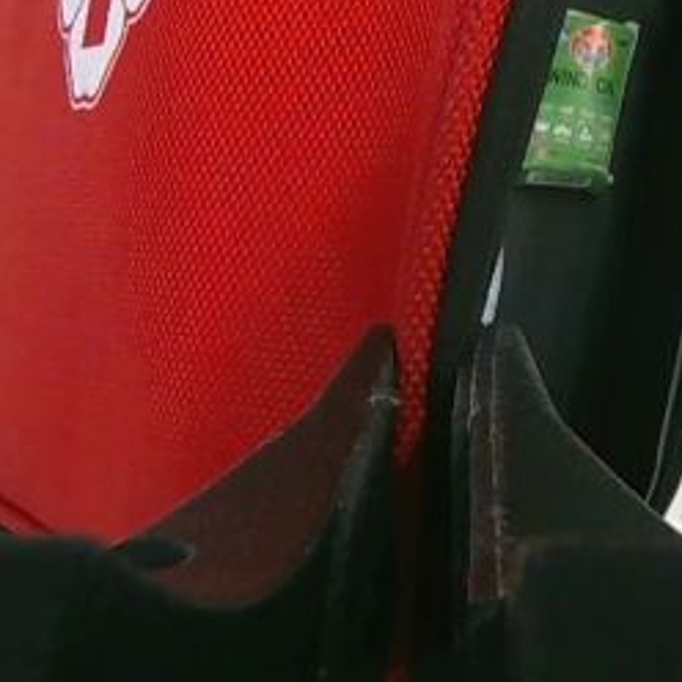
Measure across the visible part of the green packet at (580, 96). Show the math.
Physical size ≈ 5.9 cm
Opposite edges: (565, 185), (595, 17)
Size in the image = sqrt((595 - 565)^2 + (185 - 17)^2) = 171 px
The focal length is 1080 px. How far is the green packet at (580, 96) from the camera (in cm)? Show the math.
Distance from the camera = focal length * physical size / size in the image = 1080 * 5.9 / 171 = 37.3 cm
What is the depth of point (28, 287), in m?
0.227
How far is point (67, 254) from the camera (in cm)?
21.0
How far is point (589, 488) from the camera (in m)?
0.090
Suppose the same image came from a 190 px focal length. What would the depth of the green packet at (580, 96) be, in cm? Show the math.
Distance from the camera = focal length * physical size / size in the image = 190 * 5.9 / 171 = 6.6 cm
